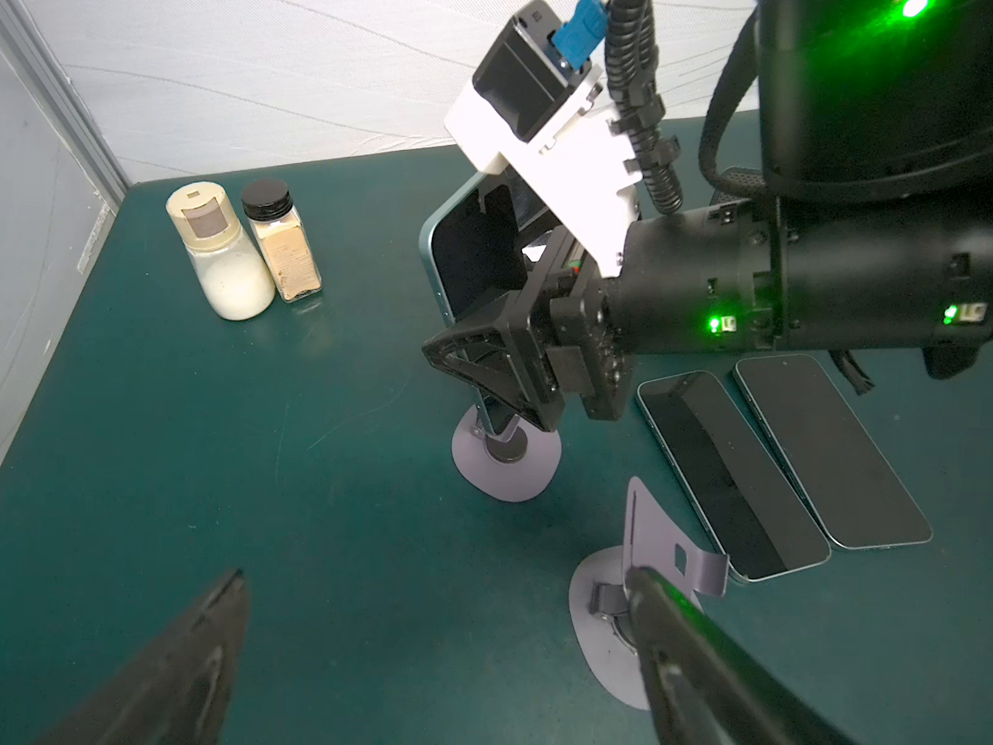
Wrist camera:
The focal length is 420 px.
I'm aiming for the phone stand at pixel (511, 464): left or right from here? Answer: right
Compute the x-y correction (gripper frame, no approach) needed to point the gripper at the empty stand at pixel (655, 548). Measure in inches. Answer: right: 4.3 in, then down: 3.1 in
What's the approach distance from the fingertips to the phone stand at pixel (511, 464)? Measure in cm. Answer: 19.4 cm
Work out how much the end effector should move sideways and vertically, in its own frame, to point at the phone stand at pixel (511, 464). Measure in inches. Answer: right: 2.5 in, then down: 5.1 in
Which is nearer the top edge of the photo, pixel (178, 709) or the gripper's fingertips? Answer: the gripper's fingertips
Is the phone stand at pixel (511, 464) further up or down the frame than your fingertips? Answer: up
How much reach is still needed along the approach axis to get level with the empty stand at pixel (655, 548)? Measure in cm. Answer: 7.8 cm
